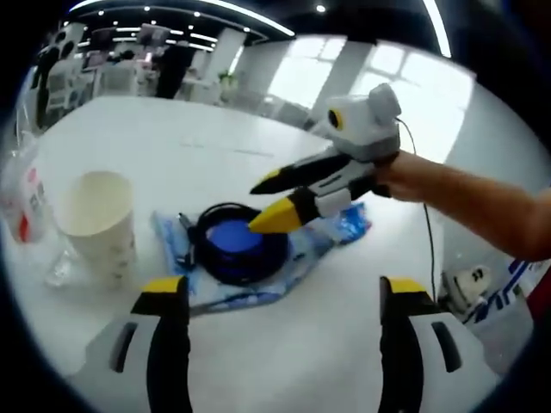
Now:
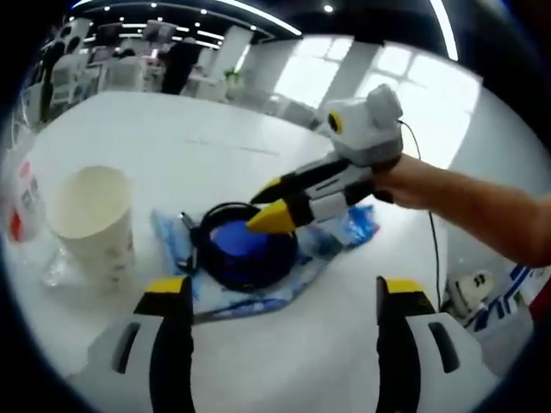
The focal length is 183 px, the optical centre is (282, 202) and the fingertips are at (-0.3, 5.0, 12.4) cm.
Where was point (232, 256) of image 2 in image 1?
[227, 252]
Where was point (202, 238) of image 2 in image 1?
[200, 237]
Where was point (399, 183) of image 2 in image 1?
[398, 177]
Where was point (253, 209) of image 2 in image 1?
[248, 209]
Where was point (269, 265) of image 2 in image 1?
[262, 260]
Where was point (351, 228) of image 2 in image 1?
[343, 225]
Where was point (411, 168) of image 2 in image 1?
[408, 162]
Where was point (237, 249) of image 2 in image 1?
[232, 247]
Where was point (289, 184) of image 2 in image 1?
[288, 176]
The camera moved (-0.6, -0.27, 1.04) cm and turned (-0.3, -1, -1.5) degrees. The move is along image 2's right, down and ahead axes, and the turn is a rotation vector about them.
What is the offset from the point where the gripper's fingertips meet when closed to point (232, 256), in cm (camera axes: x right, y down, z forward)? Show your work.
Same point in image 1: (227, 252)
Lens distortion: small
Corrected for the turn = (227, 252) rotated by (0.3, 1, 1.5) degrees = (229, 249)
Disparity in y = 249 - 256 = -7 px, too small to triangulate
Depth: about 15.6 cm
Right of the camera: about -4.6 cm
Down from the camera: about 4.9 cm
From the fingertips = (right, down, depth) - fingertips = (-4.6, 4.9, 15.6) - (-0.3, 5.0, 12.4) = (-4.3, -0.1, 3.2) cm
Between the fingers? no
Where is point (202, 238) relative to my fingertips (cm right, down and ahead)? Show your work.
Same point in image 1: (200, 237)
Lens distortion: small
Corrected for the turn = (200, 237) rotated by (0.3, 1, 1.5) degrees = (203, 234)
Disparity in y = 234 - 238 = -4 px, too small to triangulate
Depth: about 15.3 cm
Right of the camera: about -7.3 cm
Down from the camera: about 3.3 cm
From the fingertips = (right, down, depth) - fingertips = (-7.3, 3.3, 15.3) - (-0.3, 5.0, 12.4) = (-7.0, -1.7, 2.9) cm
Between the fingers? no
